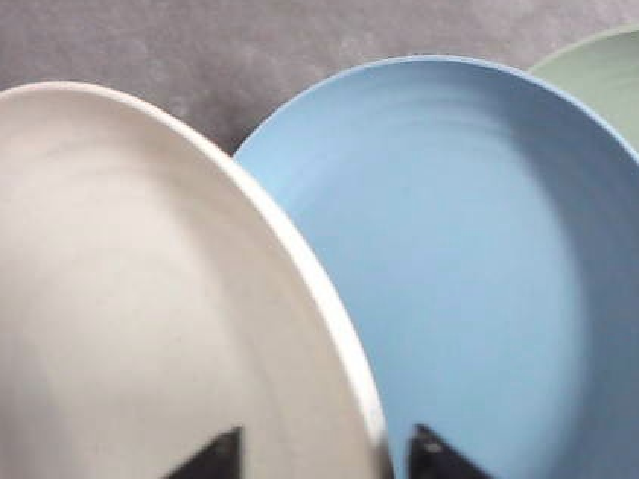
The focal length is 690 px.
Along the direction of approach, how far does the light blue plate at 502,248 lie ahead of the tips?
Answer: 5.1 in
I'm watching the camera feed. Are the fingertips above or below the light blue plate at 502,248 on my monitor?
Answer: Below
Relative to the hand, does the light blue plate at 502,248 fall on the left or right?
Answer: Right
